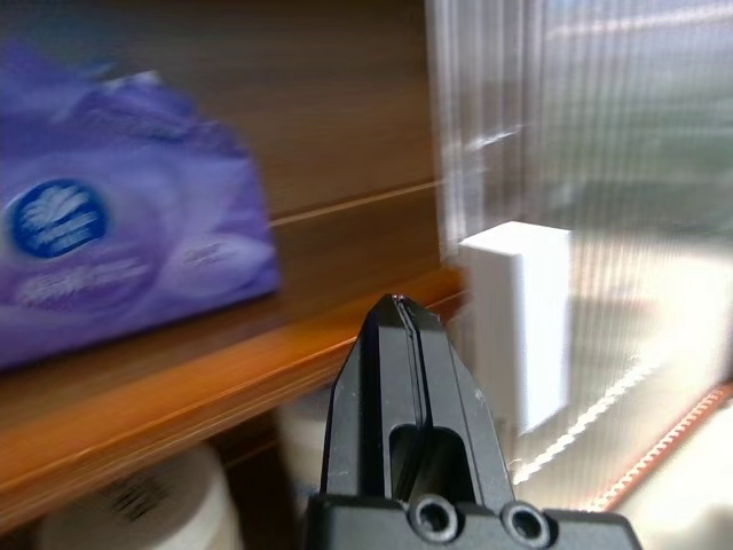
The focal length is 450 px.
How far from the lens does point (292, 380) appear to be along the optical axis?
0.183 meters

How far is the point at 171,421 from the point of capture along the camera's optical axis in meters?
0.159

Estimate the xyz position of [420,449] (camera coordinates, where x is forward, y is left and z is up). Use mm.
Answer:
(71, -8, -27)

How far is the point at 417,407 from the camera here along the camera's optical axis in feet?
0.237

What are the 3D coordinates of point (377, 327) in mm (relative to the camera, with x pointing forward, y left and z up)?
(85, -2, -10)

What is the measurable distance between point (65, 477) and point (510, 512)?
145mm

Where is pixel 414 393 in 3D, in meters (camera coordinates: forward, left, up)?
(0.074, -0.008, -0.019)

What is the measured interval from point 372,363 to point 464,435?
20 mm

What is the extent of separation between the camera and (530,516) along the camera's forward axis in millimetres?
59

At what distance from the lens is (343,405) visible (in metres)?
0.073

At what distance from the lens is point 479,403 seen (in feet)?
0.243

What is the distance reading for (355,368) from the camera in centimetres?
8.1

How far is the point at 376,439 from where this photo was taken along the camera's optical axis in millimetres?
68

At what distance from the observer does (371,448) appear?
0.221 ft

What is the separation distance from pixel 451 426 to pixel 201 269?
179 millimetres
